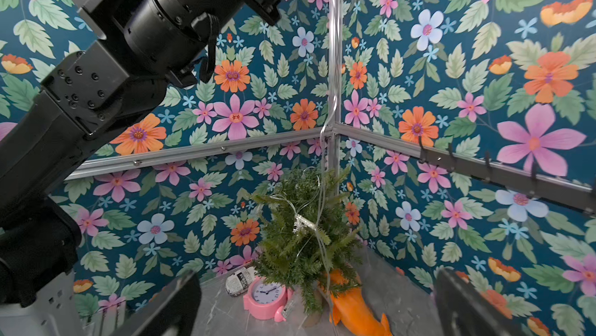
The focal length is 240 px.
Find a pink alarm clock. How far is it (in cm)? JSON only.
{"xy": [266, 297], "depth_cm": 65.0}
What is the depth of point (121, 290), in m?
0.668
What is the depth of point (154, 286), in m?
0.715
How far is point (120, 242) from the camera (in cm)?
64.1
